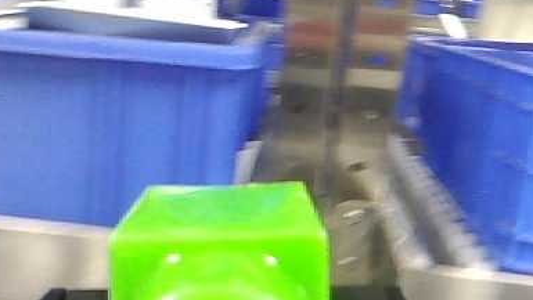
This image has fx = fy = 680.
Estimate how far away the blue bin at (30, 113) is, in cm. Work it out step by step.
True size ≈ 15.2 cm
Opposite edges: (26, 215), (34, 30)
Size in the image = √((34 − 26)² + (215 − 30)²) = 185 px
Depth = focal length × true size ÷ size in the image = 680 × 15.2 ÷ 185 = 55.9 cm
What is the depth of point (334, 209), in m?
0.623
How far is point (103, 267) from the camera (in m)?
0.547
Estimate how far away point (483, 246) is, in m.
0.610
